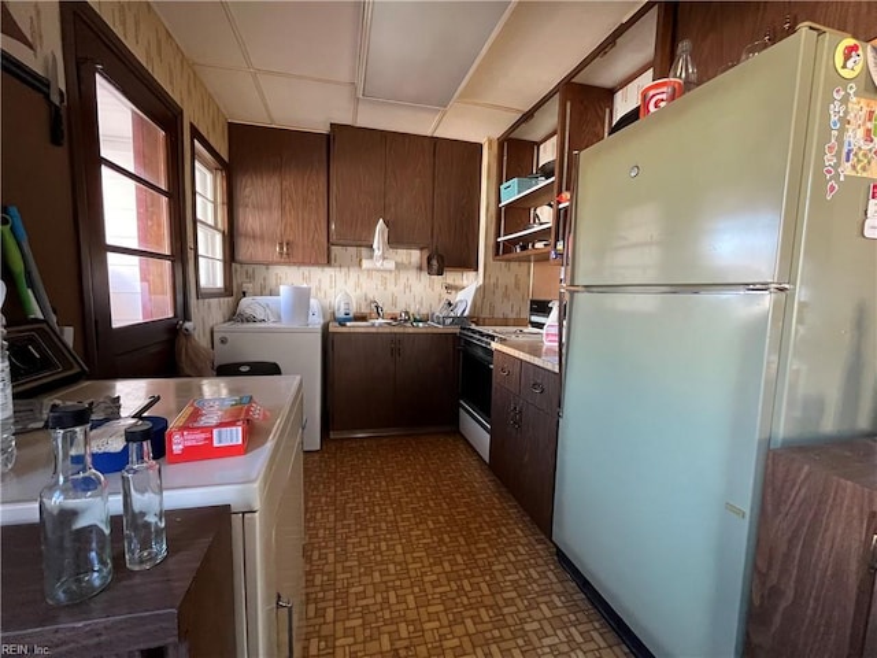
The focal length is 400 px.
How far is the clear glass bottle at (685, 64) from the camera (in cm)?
145.5
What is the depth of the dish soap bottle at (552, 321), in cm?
202.5
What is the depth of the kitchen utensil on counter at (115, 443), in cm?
62.5
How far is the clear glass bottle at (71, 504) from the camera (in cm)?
45.0
